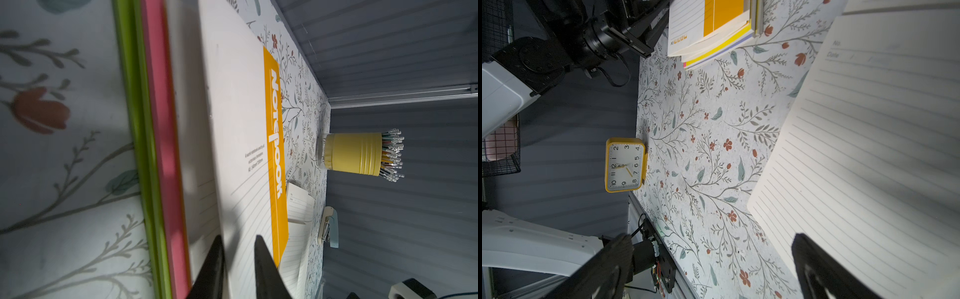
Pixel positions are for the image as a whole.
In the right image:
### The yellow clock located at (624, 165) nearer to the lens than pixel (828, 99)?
no

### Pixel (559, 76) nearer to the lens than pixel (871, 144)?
no

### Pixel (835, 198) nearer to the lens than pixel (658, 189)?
yes

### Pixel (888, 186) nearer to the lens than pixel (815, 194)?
yes

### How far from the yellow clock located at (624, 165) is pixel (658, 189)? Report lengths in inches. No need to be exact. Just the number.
5

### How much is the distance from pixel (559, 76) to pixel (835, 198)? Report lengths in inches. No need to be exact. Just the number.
15

